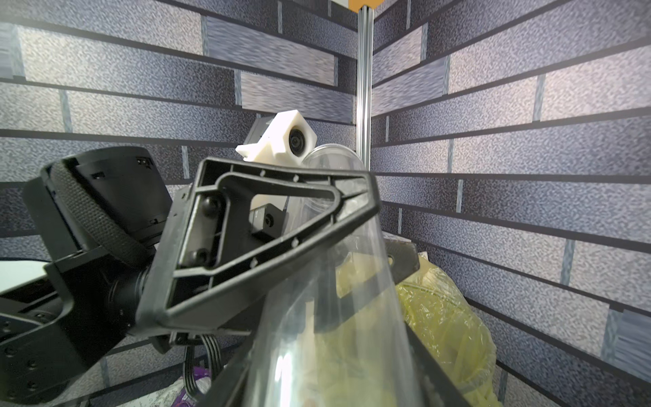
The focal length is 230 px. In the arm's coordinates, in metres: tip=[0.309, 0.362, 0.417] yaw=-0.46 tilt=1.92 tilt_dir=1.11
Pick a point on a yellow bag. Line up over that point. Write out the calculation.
Yellow bag: at (453, 332)
Where the gripper would land: (330, 335)
Offset right in the picture ~ 0.202 m
Offset up in the picture ~ 0.255 m
Picture right, in the arm's axes = (cos(yaw), sin(yaw)) = (cos(-0.46), sin(-0.46)) = (0.896, -0.444)
Picture up, in the arm's axes = (-sin(yaw), cos(yaw)) = (0.444, 0.896)
Move = offset right * picture right + offset up * picture up = 0.202 * (0.896, -0.444) + 0.255 * (0.444, 0.896) = (0.294, 0.139) m
Target = tip + move = (0.309, 0.362) + (0.294, 0.139) = (0.603, 0.501) m
Length of the move = sqrt(0.294**2 + 0.139**2) = 0.325 m
Lined up before the move (within 0.02 m)? 0.325 >= 0.02, so no
